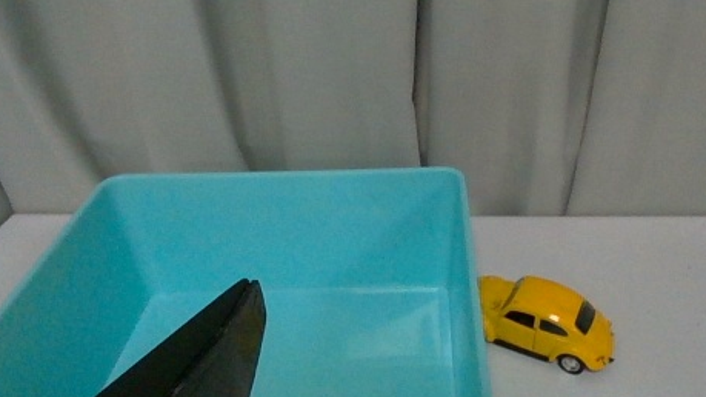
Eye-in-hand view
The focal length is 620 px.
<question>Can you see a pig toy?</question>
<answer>no</answer>
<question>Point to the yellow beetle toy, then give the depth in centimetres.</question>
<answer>[551, 322], 39cm</answer>
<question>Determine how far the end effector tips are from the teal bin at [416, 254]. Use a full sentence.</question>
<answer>The teal bin at [416, 254] is located 34cm from the end effector's fingertips.</answer>
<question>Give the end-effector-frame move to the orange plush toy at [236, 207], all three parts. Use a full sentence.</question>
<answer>I don't see any orange plush toy in this image.</answer>
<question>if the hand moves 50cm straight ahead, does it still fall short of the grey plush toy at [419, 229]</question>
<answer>I don't see any grey plush toy in this image.</answer>
